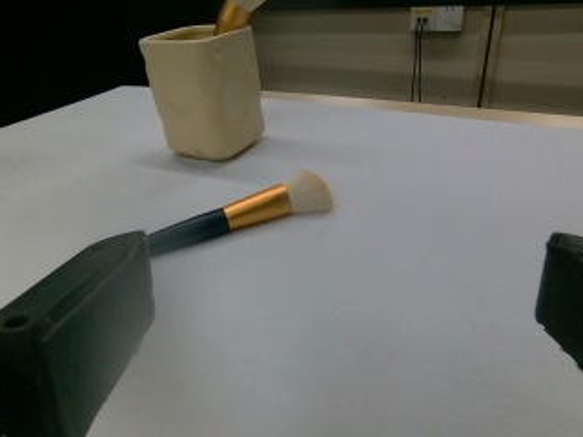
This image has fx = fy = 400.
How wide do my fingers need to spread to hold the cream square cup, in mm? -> 95mm
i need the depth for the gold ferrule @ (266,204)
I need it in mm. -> 277mm
